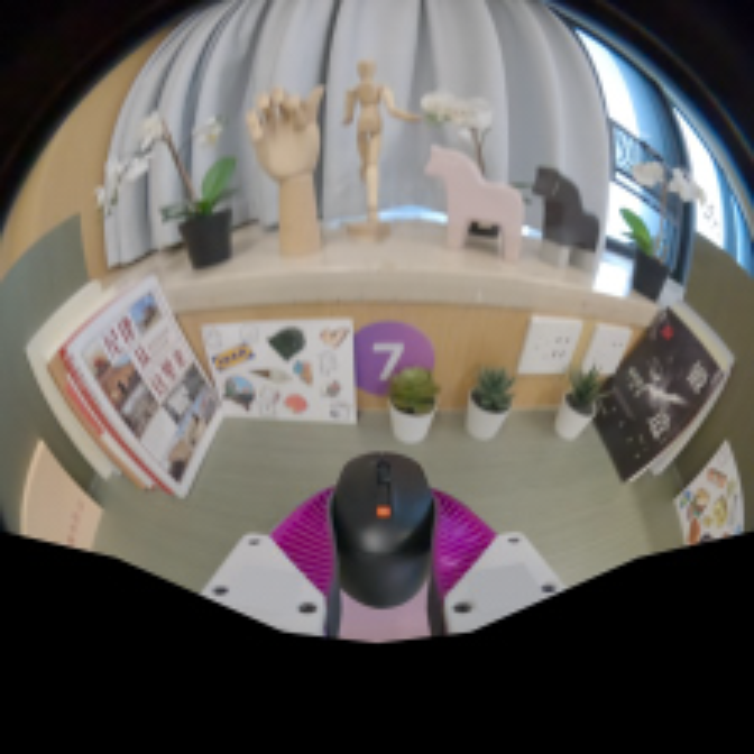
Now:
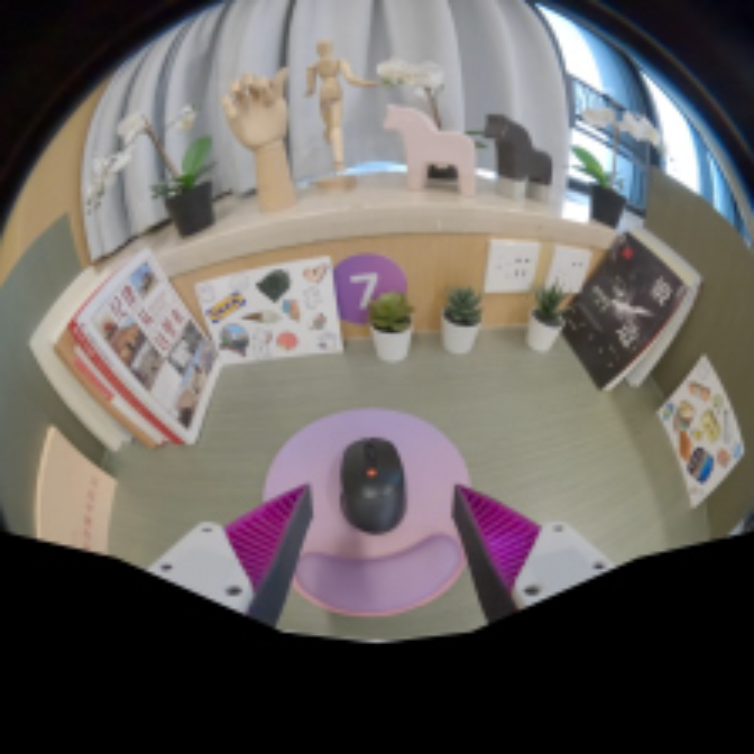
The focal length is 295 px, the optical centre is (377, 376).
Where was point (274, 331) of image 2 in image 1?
[282, 391]
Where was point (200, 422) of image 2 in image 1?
[193, 476]
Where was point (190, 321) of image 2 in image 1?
[193, 364]
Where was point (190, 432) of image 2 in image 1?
[180, 486]
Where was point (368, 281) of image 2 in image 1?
[392, 351]
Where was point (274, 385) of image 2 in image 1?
[276, 450]
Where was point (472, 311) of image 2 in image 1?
[503, 396]
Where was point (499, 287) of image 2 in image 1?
[534, 369]
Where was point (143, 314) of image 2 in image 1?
[140, 352]
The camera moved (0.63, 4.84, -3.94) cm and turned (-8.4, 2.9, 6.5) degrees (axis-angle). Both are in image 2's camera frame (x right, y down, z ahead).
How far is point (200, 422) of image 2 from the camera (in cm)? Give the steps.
Same point in image 1: (193, 476)
Lens distortion: too large to triangulate
Estimated depth ≈ 36.9 cm
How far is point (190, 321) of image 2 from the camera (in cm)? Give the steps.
Same point in image 1: (193, 364)
Lens distortion: too large to triangulate
Estimated depth ≈ 38.9 cm
